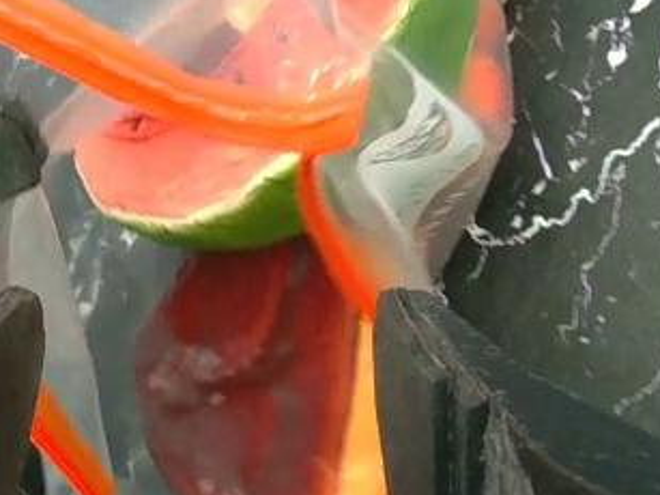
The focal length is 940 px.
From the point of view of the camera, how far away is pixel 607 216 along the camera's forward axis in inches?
13.19

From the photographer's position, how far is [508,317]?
34.4 centimetres

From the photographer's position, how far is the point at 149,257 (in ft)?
1.357

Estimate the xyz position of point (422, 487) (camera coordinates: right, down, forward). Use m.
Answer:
(0.010, 0.028, 0.111)

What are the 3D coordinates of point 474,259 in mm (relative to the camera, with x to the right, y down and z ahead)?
(53, 4, 352)

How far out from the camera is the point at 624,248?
1.085 ft

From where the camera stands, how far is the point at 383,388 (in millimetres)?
138

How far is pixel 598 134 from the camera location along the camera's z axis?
34.0 centimetres

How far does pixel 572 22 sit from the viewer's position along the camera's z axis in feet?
1.152

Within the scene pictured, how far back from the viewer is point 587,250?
1.102 feet

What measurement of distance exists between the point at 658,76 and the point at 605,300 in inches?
3.20

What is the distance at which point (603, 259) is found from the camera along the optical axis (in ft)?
1.093

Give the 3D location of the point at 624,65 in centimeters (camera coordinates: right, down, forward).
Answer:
(10.5, -6.6, 34.0)
